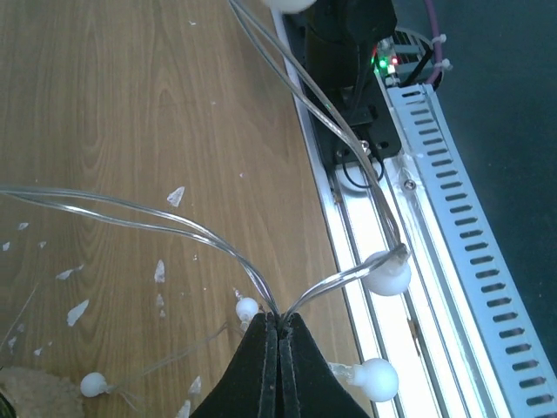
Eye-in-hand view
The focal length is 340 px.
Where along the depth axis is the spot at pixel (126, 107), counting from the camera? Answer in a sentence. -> The z-distance from the camera to the spot at pixel (126, 107) is 34cm.
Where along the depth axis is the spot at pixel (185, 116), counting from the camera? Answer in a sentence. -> The z-distance from the camera to the spot at pixel (185, 116) is 33cm.
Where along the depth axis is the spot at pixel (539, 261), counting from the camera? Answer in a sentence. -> The z-distance from the camera to the spot at pixel (539, 261) is 27cm.
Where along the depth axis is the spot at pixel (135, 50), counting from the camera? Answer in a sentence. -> The z-distance from the camera to the spot at pixel (135, 50) is 36cm.
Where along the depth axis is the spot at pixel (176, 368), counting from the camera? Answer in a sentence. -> The z-distance from the camera to the spot at pixel (176, 368) is 25cm.
